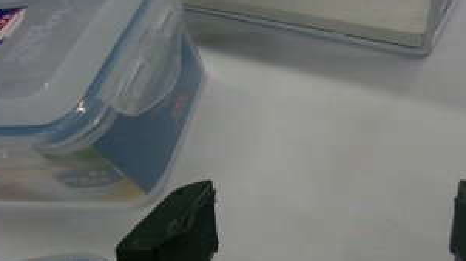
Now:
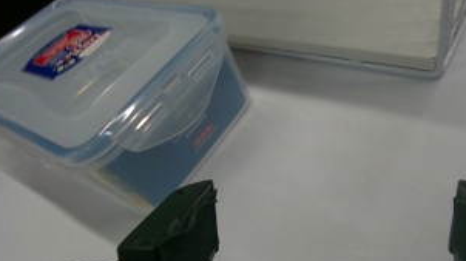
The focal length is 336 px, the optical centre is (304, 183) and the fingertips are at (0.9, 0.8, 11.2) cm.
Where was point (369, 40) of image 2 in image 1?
[354, 12]
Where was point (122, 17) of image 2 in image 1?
out of view
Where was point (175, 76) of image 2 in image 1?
[145, 30]
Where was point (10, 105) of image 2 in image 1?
out of view
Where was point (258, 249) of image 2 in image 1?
[236, 230]
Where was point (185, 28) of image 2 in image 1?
out of view
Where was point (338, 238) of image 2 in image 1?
[324, 221]
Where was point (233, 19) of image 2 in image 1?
out of view
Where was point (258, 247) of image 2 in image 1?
[236, 228]
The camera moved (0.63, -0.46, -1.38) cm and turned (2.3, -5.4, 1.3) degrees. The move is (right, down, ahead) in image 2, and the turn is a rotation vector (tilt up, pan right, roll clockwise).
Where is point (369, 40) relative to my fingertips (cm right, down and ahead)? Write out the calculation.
In image 1: (354, 12)
Lens distortion: small
Corrected for the turn = (354, 12) rotated by (-2.3, 5.4, -1.3) degrees = (382, 24)
Shift in y = 24 - 40 = -16 px
Pixels from centre = 24 - 183 = -159 px
Depth = (focal length * move down - pixels from centre * move ahead) / shift = (336 * (-0.46) - (-159) * (-1.38)) / (-16) = (-154.56 - 219.42) / (-16) = -373.98 / (-16) = 23.4 cm
Right of the camera = (x - centre x) * depth / focal length = (369 - 304) * 23.4 / 336 = 4.5 cm
Down from the camera = (y - centre y) * depth / focal length = (40 - 183) * 23.4 / 336 = -10.0 cm
From the fingertips = (right, down, depth) - fingertips = (4.5, -10.0, 23.4) - (0.9, 0.8, 11.2) = (3.6, -10.8, 12.2) cm
Is that point where the fingertips would close? no
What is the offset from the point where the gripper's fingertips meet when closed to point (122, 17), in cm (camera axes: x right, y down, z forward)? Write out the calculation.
In image 1: out of view, so can't triangulate
Estimated depth ≈ 22.4 cm
Right of the camera = (x - centre x) * depth / focal length = (122 - 304) * 22.4 / 336 = -12.1 cm
Down from the camera = (y - centre y) * depth / focal length = (17 - 183) * 22.4 / 336 = -11.1 cm
From the fingertips = (right, down, depth) - fingertips = (-12.1, -11.1, 22.4) - (0.9, 0.8, 11.2) = (-13.0, -11.9, 11.2) cm
Is that point where the fingertips would close? no
